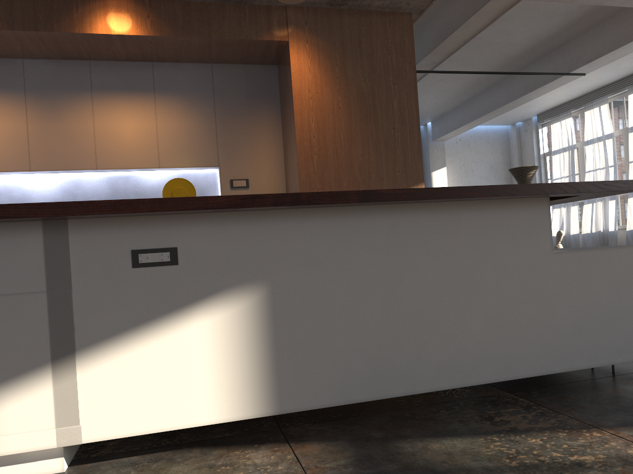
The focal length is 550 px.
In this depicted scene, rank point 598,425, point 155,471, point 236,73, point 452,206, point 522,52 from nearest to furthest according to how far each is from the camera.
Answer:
1. point 155,471
2. point 598,425
3. point 452,206
4. point 236,73
5. point 522,52

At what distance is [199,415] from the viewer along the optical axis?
2.06m

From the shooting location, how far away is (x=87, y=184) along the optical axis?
465cm

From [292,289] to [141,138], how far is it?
9.83 feet

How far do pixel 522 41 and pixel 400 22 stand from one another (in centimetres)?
519

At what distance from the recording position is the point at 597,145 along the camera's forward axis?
12.5 metres

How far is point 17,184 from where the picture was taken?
4.50 meters

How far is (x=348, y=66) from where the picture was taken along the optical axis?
4.47 meters

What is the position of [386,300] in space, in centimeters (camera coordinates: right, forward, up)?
(19, 227, -22)

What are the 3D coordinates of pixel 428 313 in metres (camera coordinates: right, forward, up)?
(0.38, 2.32, -0.27)

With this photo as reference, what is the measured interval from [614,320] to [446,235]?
3.12 feet

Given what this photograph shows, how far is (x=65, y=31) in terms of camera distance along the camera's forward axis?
12.8 feet

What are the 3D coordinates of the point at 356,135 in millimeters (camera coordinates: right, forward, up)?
(134, 4469, 928)

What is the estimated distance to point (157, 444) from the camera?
87.1 inches

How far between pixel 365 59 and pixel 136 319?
128 inches

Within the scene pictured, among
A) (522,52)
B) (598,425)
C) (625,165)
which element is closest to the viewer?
(598,425)

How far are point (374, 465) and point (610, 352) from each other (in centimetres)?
138

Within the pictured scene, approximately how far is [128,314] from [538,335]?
5.70ft

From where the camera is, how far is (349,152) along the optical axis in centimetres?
445

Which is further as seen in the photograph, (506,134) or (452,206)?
(506,134)

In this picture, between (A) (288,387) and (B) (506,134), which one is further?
(B) (506,134)

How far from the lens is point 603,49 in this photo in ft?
27.6

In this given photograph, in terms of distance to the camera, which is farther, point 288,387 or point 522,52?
point 522,52
